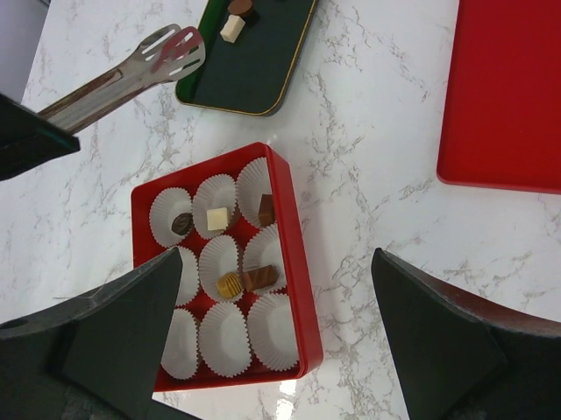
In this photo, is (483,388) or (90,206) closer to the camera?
(483,388)

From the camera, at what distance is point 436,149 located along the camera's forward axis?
1.197 ft

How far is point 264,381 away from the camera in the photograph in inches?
12.74

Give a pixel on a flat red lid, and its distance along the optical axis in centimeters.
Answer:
(508, 87), 34.5 centimeters

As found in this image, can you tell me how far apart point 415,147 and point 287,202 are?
5.97 inches

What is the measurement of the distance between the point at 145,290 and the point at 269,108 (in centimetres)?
35.9

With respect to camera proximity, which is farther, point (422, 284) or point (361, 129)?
point (361, 129)

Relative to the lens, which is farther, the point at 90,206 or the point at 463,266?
the point at 90,206

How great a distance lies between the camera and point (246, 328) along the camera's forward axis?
0.38 metres

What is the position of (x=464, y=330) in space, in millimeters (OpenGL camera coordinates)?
(42, -27, -76)

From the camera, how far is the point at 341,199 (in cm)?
39.5

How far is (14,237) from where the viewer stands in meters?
0.63

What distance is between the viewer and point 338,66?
433 mm

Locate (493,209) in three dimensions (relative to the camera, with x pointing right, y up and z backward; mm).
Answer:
(209, 1, -332)

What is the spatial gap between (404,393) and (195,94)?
49.6 cm

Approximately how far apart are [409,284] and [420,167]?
29.2 centimetres

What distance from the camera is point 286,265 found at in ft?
1.12

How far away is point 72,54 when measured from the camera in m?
0.68
